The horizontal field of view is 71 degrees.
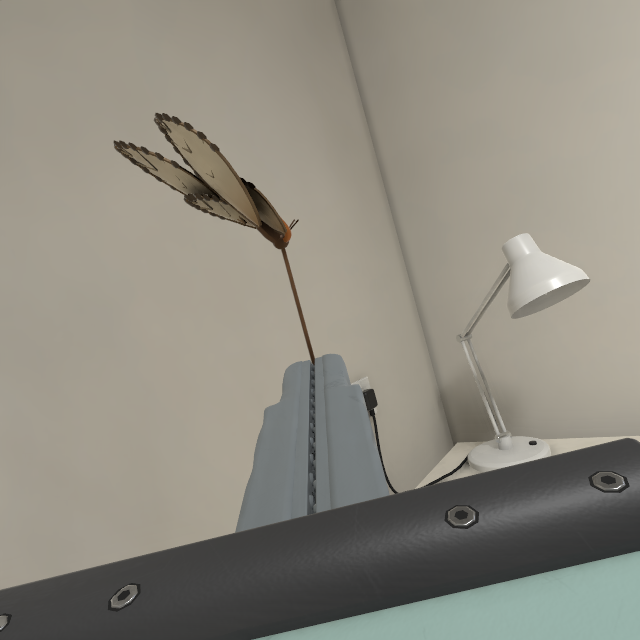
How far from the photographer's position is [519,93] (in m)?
1.015

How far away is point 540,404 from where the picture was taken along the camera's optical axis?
1096 millimetres

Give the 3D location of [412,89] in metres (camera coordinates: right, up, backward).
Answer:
(0.239, 0.597, -1.158)

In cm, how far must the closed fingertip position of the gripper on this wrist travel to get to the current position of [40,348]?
44.6

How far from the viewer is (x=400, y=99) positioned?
3.874 feet

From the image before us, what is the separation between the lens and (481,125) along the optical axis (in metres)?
1.073

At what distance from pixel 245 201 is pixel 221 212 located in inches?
0.82

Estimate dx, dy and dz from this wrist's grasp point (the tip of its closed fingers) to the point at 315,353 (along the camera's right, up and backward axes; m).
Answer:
(-0.009, -0.038, -0.685)

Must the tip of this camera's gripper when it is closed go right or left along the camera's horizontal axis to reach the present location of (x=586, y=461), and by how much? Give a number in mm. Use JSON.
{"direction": "right", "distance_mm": 40}

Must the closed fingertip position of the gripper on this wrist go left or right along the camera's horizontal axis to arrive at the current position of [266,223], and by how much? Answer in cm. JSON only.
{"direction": "left", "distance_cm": 2.1}

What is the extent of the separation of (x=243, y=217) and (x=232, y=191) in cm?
1.8

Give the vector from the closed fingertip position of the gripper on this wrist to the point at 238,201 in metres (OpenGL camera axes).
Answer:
(-0.030, 0.070, 0.020)

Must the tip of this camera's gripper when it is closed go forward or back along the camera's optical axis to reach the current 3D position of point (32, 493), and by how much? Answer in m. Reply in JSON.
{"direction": "forward", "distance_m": 0.283}

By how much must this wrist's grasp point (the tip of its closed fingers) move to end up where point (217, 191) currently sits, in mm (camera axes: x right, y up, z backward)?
(-39, 75, 15)

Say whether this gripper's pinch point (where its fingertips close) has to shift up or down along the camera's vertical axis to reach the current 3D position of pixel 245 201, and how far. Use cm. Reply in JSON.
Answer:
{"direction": "up", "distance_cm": 7.0}

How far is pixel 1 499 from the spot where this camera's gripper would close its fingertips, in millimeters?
439

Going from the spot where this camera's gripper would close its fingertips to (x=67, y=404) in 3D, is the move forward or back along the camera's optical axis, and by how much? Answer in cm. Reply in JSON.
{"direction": "forward", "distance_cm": 32.7}

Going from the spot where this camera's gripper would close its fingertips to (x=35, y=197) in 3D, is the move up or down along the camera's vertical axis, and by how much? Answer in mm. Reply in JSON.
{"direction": "up", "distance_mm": 172}

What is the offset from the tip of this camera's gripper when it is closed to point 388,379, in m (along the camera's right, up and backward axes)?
(0.162, -0.114, -0.872)

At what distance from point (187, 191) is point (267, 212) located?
0.036m
